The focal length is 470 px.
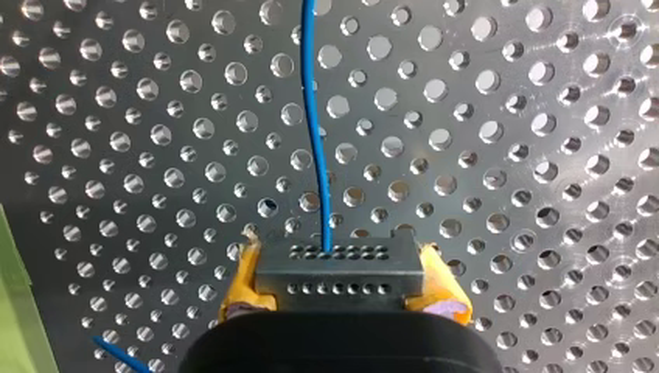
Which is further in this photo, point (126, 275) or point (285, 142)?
point (126, 275)

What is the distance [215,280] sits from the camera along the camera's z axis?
9.07 inches

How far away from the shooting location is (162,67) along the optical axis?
0.200 meters

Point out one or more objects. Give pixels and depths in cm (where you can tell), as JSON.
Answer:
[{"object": "blue cable", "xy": [311, 117]}, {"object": "connector", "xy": [339, 271]}, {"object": "bench", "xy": [505, 156], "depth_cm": 19.4}]

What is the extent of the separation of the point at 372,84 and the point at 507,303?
0.118 meters

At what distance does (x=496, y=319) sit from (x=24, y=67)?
0.241m

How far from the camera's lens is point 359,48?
187 mm

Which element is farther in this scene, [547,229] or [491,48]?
[547,229]

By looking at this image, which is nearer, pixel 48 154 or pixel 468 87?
pixel 468 87

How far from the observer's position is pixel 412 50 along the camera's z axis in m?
0.184

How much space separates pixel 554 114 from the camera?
18.6cm

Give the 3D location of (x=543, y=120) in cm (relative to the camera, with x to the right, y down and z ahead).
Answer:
(8.5, -3.2, 18.9)

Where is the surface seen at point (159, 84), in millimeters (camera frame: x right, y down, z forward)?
(-74, -49, 201)

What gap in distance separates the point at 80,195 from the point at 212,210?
0.065 meters

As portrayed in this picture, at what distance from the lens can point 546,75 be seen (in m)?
0.183

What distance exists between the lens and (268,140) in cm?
20.4

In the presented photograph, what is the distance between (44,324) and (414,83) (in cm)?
22.9

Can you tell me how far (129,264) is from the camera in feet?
0.767
